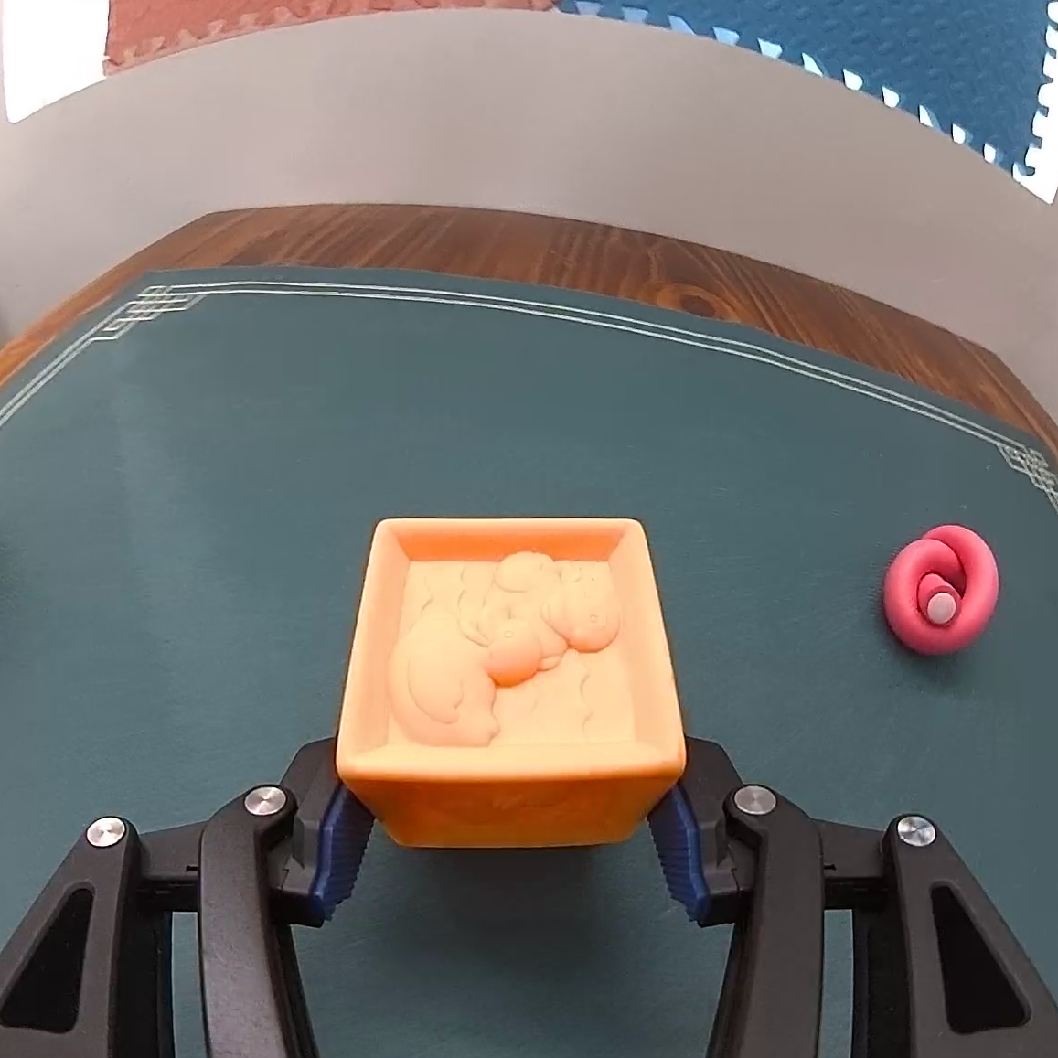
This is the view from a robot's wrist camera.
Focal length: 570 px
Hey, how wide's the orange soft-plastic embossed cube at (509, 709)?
Around 0.054 m.
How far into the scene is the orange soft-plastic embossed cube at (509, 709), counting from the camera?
Around 0.091 m.
